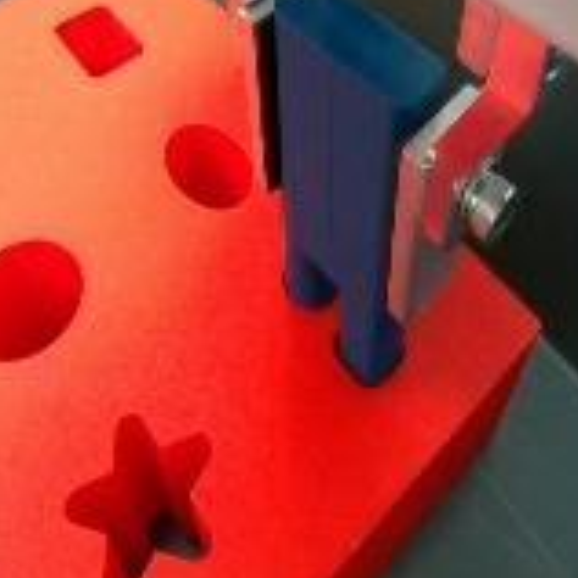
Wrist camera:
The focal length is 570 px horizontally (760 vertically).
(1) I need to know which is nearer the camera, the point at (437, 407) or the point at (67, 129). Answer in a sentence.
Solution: The nearer one is the point at (437, 407).
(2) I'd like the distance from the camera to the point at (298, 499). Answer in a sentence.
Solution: The depth is 0.151 m.
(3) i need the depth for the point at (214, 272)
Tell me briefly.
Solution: About 0.187 m from the camera.
